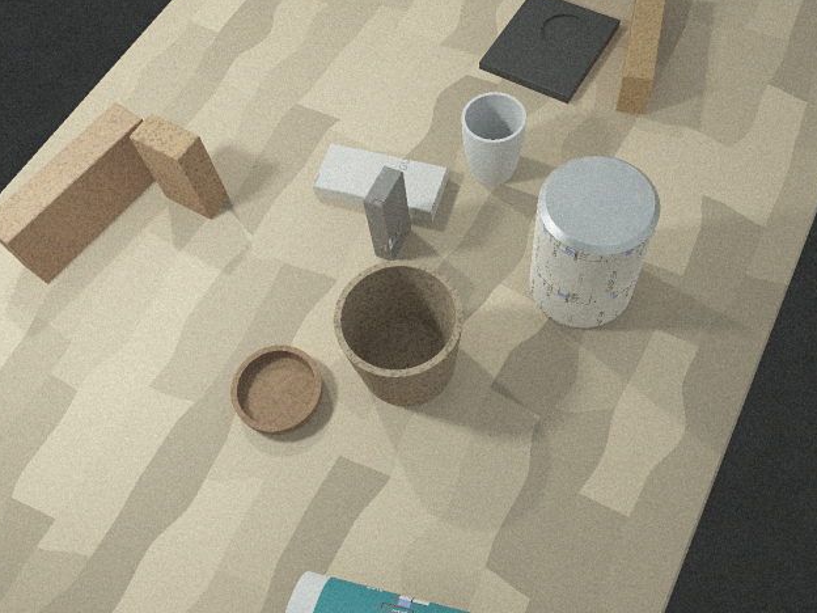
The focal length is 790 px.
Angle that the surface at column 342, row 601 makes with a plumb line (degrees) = 55
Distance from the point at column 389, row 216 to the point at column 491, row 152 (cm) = 9.4
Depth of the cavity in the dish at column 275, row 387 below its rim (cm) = 1.1
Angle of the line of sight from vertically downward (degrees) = 27
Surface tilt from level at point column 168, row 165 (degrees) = 90
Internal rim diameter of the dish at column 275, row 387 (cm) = 5.6
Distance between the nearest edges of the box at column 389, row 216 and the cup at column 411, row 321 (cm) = 4.1
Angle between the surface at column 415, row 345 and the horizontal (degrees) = 0
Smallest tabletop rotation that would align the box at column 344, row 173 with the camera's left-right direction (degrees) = 18
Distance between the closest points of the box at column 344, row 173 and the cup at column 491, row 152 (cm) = 1.6
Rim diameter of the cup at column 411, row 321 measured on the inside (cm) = 7.4
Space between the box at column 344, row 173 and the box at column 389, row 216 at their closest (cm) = 0.8
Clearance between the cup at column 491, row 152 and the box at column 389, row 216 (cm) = 6.3
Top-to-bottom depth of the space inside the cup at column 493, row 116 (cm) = 5.6
